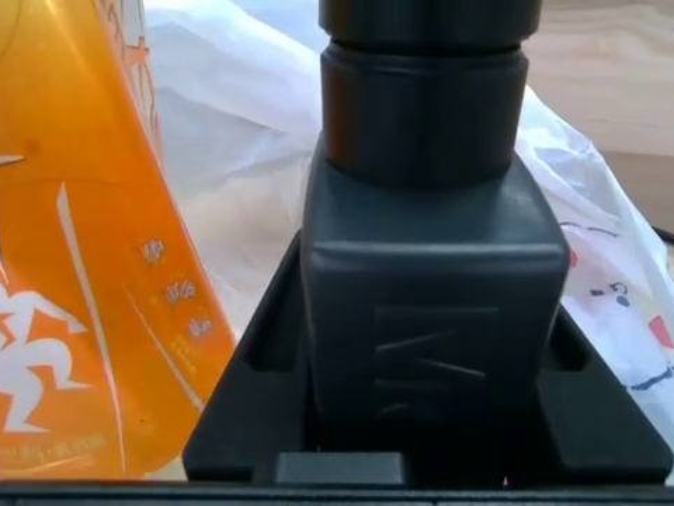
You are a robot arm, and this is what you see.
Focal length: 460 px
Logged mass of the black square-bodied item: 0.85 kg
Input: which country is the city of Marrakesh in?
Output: Marrakesh is in Morocco.
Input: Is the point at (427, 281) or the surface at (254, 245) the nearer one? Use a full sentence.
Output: Between the point at (427, 281) and the surface at (254, 245), the one that comes first in depth is the point at (427, 281).
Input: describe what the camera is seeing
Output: A black square-bodied object with a round neck stands up close between black gripper parts, with an orange printed package on the left and white plastic behind.
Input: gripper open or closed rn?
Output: Partly open, with something between the jaws
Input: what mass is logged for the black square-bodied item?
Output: The logged mass is 0.85 kg.
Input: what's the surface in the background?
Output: It looks like a light wood surface, partly covered by white plastic.
